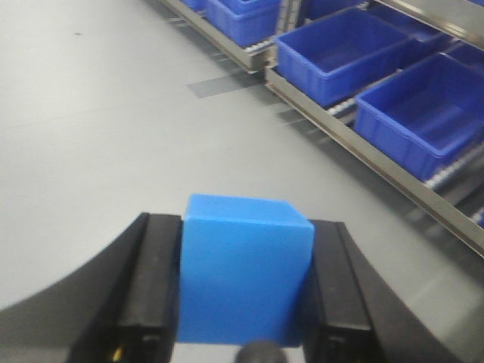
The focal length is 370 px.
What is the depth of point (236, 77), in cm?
196.5
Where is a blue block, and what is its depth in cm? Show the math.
Position in the image: (247, 247)
Edge pixels: (181, 267), (305, 276)
Size in pixels = √((305 − 181)² + (276 − 267)²) = 124 px
Physical size ≈ 3.5 cm
Distance = focal length × physical size / size in pixels = 370 × 3.5 / 124 = 10.4 cm
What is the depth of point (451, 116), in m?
1.489
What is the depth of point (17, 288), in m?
1.094
